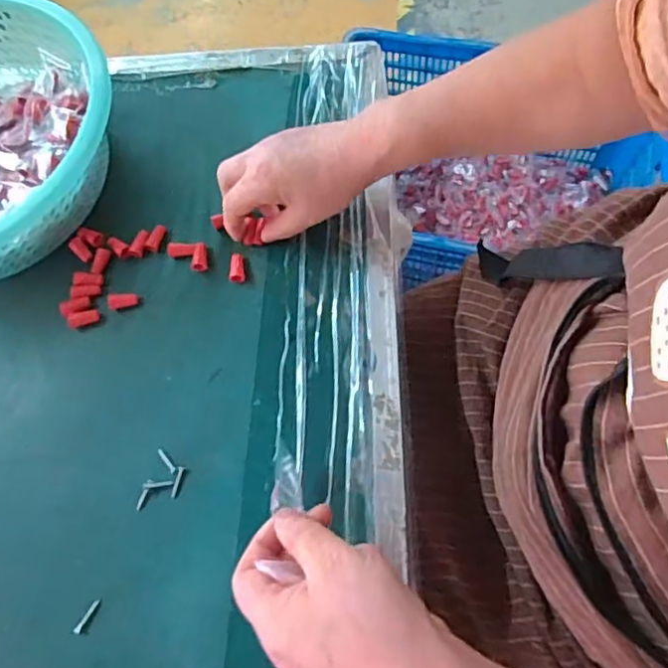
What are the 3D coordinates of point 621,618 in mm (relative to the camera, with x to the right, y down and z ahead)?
(146, 139, 341)

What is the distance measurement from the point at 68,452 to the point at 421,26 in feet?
4.706

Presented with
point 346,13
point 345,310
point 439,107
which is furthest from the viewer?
point 346,13

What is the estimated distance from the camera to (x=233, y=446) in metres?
0.459

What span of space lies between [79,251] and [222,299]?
0.134m

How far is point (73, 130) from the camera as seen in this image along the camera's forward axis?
47.4 cm

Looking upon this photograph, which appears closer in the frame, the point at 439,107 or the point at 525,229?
the point at 439,107

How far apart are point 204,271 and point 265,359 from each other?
0.092 metres

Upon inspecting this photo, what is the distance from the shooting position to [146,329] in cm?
49.2

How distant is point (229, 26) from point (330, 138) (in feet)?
4.614

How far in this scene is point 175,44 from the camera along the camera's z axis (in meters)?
1.643

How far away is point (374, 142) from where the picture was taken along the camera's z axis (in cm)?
40.0

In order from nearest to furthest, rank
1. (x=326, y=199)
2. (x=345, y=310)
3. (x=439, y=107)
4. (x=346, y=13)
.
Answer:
1. (x=439, y=107)
2. (x=326, y=199)
3. (x=345, y=310)
4. (x=346, y=13)

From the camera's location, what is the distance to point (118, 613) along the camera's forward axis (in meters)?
0.440

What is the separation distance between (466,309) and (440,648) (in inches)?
10.19

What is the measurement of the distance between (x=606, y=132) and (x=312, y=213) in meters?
0.212

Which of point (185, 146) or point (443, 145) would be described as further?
point (185, 146)

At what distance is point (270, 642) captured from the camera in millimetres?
335

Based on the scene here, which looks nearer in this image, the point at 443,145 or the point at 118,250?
the point at 443,145

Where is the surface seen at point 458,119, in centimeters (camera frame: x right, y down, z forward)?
(8.4, -14.5, 38.4)

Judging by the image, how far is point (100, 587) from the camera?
1.460ft

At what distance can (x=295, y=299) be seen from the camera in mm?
483

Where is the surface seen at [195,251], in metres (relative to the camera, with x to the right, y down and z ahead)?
(-0.115, -0.071, 0.495)
